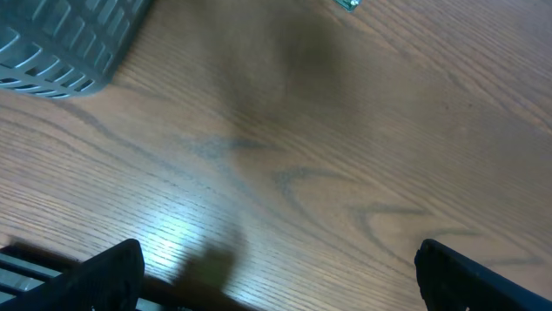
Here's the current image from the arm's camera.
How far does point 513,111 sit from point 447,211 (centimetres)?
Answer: 18.7cm
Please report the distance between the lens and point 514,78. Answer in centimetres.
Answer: 42.3cm
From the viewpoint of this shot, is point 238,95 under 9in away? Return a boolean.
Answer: false
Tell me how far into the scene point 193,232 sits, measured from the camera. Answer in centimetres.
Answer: 31.9cm
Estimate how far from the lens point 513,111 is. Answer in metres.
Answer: 0.420m
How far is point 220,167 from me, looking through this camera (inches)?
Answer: 13.0in
